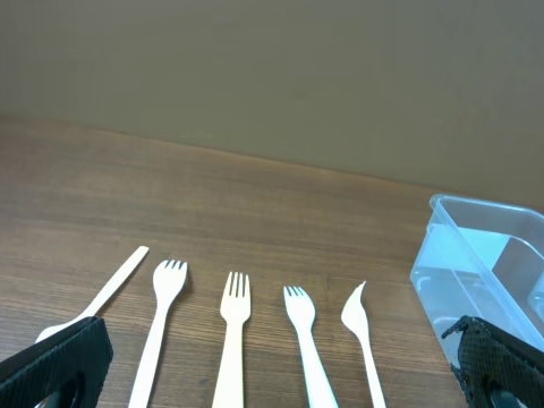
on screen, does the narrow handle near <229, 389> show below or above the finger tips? Below.
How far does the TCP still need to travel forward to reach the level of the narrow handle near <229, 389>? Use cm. 10.4 centimeters.
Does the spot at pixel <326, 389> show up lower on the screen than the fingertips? Yes.
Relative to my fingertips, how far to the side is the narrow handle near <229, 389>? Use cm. Left: 3.9 centimeters.
